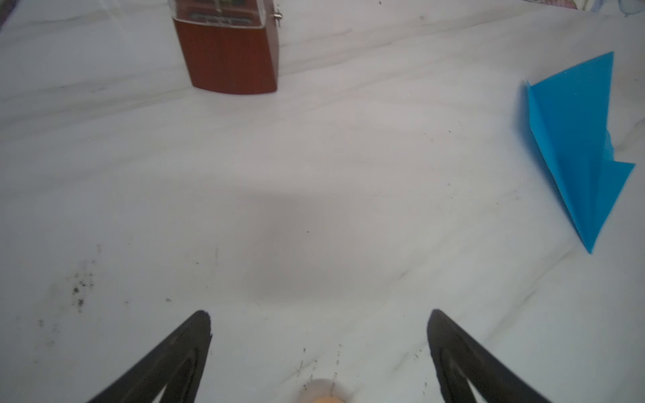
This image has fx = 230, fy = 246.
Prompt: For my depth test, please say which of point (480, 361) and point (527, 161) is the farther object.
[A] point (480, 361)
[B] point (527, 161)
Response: [B] point (527, 161)

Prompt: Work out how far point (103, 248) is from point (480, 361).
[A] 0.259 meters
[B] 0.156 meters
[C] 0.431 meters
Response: [A] 0.259 meters

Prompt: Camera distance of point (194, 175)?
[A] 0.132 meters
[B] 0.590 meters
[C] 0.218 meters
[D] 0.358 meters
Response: [C] 0.218 meters

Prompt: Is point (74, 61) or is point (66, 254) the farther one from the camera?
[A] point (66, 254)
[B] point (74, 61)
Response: [B] point (74, 61)

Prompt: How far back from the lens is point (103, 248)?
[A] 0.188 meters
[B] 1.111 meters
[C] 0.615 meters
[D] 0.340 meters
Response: [A] 0.188 meters

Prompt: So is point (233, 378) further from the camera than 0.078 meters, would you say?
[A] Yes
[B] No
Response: [A] Yes

